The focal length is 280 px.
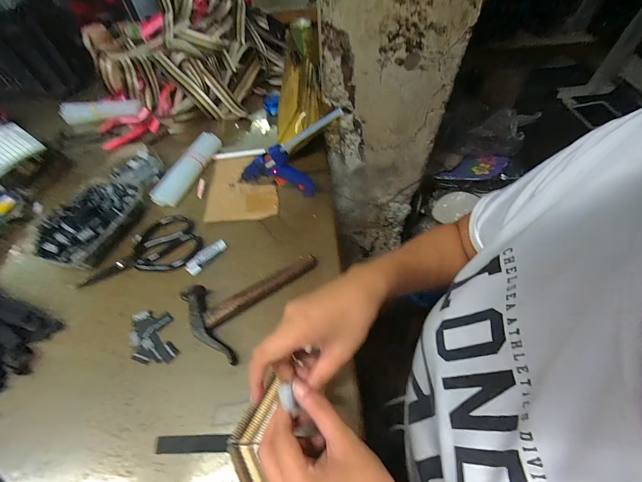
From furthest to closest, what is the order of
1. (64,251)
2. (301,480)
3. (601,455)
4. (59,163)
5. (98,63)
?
1. (98,63)
2. (59,163)
3. (64,251)
4. (301,480)
5. (601,455)

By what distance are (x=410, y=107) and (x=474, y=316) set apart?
389 mm

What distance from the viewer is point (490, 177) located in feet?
2.445

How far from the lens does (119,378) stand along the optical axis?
0.348 meters

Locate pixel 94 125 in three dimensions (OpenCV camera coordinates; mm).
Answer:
(-561, -286, 696)

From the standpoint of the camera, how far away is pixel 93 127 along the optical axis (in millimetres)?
698

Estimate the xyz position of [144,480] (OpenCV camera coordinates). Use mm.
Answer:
(-180, 244, 287)

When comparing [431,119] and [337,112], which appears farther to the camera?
[431,119]

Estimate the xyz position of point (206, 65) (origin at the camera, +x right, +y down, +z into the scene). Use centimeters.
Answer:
(-27.8, -42.5, 68.2)

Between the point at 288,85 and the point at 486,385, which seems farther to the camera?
the point at 288,85

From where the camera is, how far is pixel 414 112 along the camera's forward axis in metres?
0.487

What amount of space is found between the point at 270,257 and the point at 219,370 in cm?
17.2

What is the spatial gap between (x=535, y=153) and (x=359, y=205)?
486mm

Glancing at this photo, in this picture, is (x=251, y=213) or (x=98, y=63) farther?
(x=98, y=63)

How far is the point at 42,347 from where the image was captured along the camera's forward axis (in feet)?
1.233

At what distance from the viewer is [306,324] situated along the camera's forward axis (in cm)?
22.9

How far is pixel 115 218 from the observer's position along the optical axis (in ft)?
1.522

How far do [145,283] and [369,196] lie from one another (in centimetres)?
46.9

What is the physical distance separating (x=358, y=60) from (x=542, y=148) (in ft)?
1.963

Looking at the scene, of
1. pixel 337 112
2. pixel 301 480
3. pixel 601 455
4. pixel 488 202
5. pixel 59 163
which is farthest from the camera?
pixel 59 163

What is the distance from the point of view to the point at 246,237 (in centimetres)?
46.8

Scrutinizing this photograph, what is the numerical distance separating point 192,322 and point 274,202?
0.786ft

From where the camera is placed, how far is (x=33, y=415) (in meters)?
0.329
